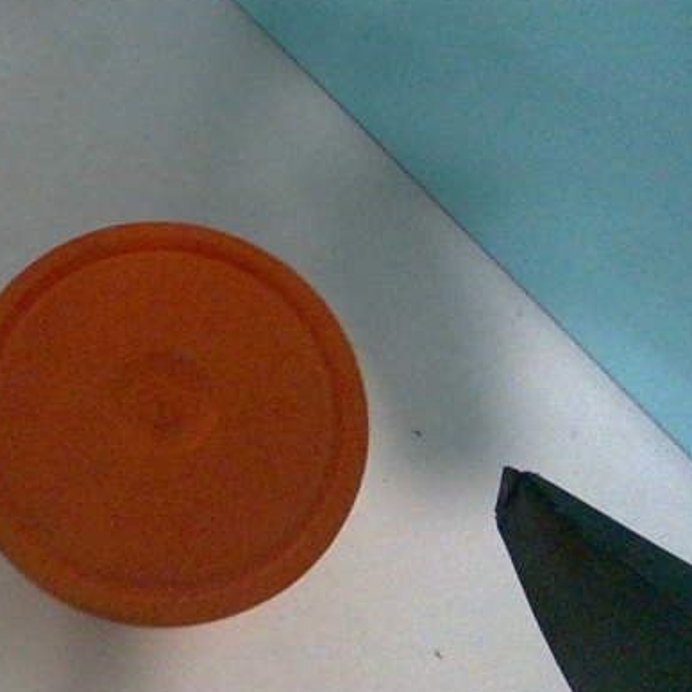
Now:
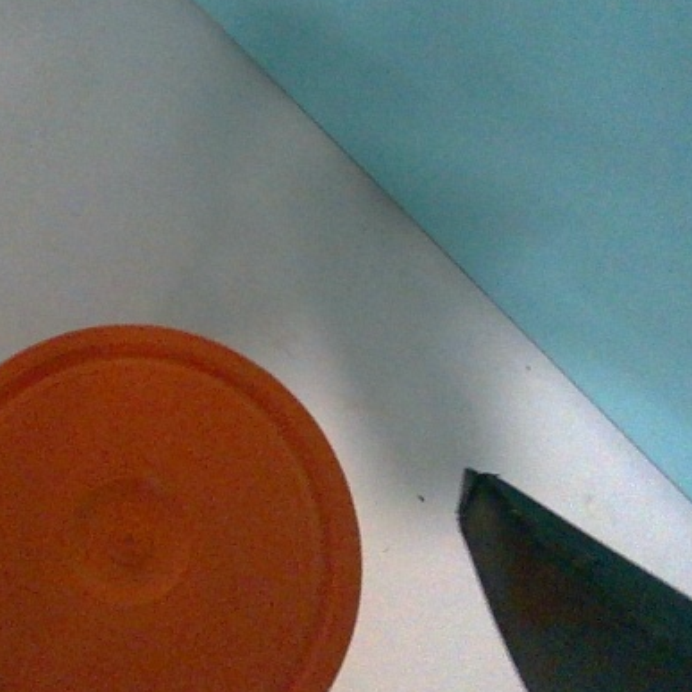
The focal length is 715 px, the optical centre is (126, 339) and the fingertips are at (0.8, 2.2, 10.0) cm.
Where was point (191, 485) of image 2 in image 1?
[218, 357]
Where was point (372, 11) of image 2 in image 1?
out of view
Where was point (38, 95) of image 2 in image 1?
[54, 57]
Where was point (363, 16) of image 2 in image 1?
out of view
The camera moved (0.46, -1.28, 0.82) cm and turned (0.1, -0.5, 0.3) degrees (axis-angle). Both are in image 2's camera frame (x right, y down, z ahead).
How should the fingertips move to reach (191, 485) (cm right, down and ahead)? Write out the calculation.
Same point in image 1: (218, 357)
Lens distortion: small
Without the rotation = (218, 357) rotated by (-0.1, 0.5, -0.3) degrees = (224, 358)
Shift in y = 358 − 485 = -127 px
Pixels from centre = 358 − 339 = 19 px
Depth = (focal length × move down − pixels from centre × move ahead) ÷ shift = (715 × (-1.28) − 19 × 0.82) ÷ (-127) = (-915.2 − 15.58) ÷ (-127) = -930.78 ÷ (-127) = 7.3 cm
Right of the camera = (x − centre x) × depth ÷ focal length = (191 − 126) × 7.3 ÷ 715 = 0.7 cm
Down from the camera = (y − centre y) × depth ÷ focal length = (485 − 339) × 7.3 ÷ 715 = 1.5 cm
From the fingertips = (right, down, depth) − fingertips = (0.7, 1.5, 7.3) − (0.8, 2.2, 10.0) = (-0.1, -0.7, -2.7) cm
Between the fingers? no
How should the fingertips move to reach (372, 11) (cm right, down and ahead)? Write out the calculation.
Same point in image 1: out of view, so can't triangulate
Depth ≈ 14.2 cm
Right of the camera = (x − centre x) × depth ÷ focal length = (372 − 126) × 14.2 ÷ 715 = 4.9 cm
Down from the camera = (y − centre y) × depth ÷ focal length = (11 − 339) × 14.2 ÷ 715 = -6.5 cm
From the fingertips = (right, down, depth) − fingertips = (4.9, -6.5, 14.2) − (0.8, 2.2, 10.0) = (4.1, -8.7, 4.2) cm
Between the fingers? no
